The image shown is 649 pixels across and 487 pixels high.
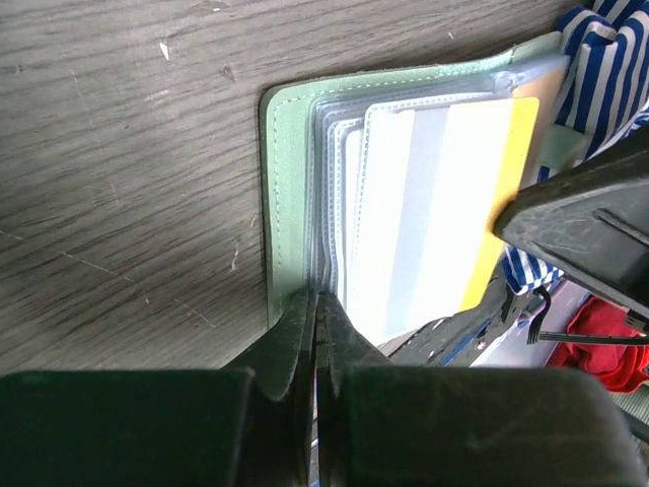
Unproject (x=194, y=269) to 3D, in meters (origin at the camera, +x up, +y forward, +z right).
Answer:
(-0.007, 0.112, -0.034)

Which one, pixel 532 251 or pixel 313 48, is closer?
pixel 313 48

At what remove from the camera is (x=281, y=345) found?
3.71 inches

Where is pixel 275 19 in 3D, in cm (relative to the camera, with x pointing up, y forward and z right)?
(4.9, 9.6, -1.1)

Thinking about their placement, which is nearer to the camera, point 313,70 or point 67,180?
point 67,180

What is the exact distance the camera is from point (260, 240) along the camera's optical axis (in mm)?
125

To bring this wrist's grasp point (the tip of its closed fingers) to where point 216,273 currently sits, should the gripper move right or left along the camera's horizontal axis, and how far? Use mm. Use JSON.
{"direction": "left", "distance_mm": 26}

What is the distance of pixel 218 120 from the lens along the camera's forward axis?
9.8 cm

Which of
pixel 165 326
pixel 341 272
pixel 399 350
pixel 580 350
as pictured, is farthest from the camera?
pixel 580 350

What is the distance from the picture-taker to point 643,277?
17.3 centimetres

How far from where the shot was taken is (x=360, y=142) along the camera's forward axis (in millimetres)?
120

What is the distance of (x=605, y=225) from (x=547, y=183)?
0.027m

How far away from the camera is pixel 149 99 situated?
0.085 meters

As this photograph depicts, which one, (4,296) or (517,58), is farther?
(517,58)

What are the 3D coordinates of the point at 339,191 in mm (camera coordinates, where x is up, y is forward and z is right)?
(15, 124, 4)

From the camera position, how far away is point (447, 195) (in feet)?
0.485

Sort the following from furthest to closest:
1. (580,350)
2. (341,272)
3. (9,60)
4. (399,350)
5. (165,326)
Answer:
(580,350)
(399,350)
(341,272)
(165,326)
(9,60)

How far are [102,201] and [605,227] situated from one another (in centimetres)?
16.5

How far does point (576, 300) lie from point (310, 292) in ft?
1.938

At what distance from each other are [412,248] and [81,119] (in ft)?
0.353

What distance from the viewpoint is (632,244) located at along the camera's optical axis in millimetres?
166

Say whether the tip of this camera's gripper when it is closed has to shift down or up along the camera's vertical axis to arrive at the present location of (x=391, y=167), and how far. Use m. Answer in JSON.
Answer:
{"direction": "up", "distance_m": 0.041}

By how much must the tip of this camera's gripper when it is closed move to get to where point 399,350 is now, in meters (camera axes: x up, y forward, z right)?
(-0.040, 0.091, 0.045)

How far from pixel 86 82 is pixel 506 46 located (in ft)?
0.512

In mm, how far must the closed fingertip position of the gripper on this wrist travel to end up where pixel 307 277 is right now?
12

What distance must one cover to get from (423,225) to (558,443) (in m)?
0.121

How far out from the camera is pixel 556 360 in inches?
27.78
